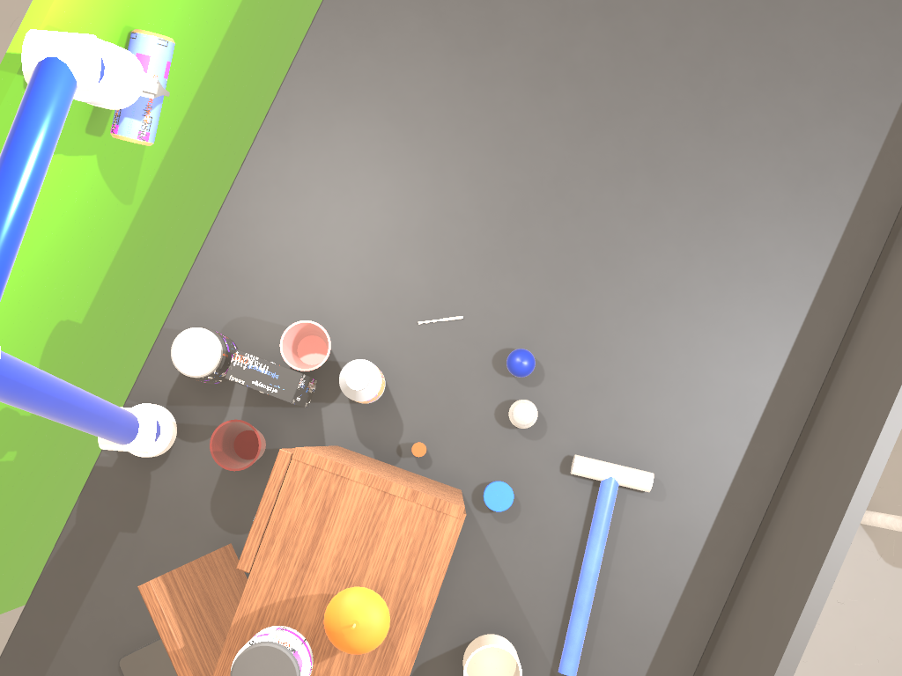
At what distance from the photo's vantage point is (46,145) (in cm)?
113.1

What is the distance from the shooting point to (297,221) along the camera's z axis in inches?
67.77

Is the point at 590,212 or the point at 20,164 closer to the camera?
the point at 20,164

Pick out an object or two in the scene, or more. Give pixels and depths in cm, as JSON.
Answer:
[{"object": "box", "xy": [270, 378], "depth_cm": 152.3}, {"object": "hammer", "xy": [595, 546], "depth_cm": 165.8}]

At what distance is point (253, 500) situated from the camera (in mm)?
1689

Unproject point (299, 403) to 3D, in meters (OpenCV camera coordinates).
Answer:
(-0.197, 0.085, 1.592)

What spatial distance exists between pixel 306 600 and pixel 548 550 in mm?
535

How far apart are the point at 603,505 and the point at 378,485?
20.35 inches

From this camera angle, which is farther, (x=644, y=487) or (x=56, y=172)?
(x=644, y=487)

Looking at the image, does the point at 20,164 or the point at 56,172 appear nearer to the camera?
the point at 20,164

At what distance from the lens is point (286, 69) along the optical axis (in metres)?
2.30

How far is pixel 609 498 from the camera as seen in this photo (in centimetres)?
166.4

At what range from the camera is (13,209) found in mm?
1078

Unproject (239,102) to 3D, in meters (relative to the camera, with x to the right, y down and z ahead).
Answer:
(-0.362, -0.403, 2.098)

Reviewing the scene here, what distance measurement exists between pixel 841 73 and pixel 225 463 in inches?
39.91

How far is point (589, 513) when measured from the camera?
5.535ft

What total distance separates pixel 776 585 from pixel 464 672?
16.20 inches

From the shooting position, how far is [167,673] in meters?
1.66
